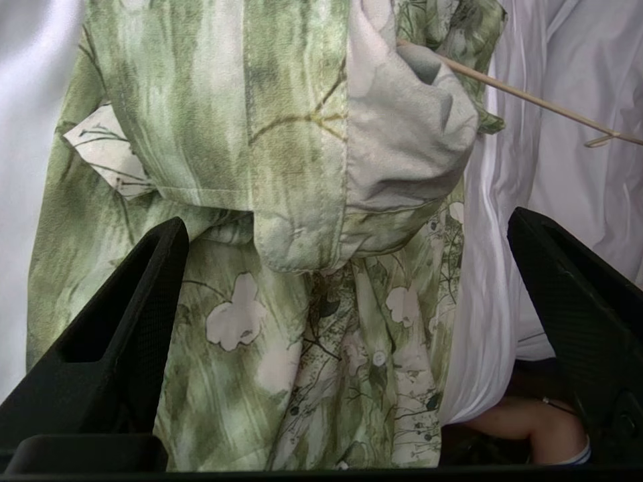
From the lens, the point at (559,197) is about 110.6 cm away.
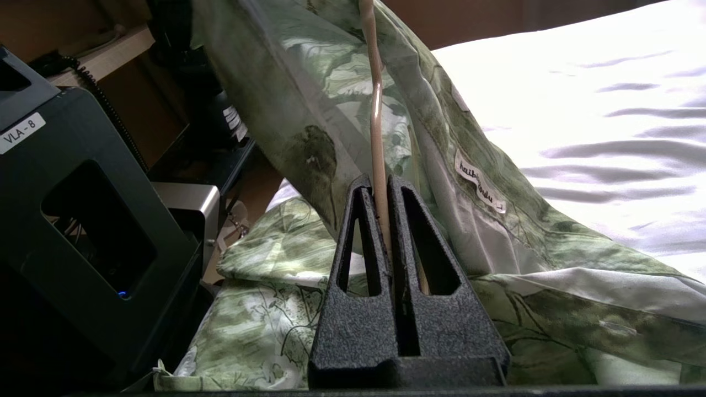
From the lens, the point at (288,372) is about 29.2 cm away.
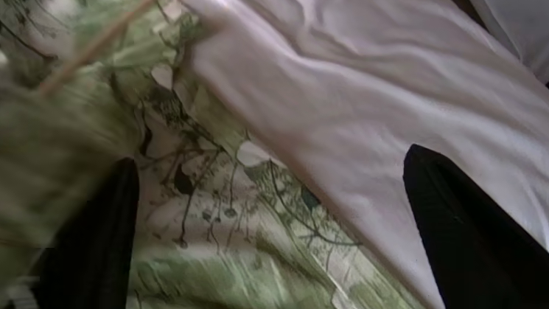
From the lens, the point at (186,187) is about 32.7 cm away.
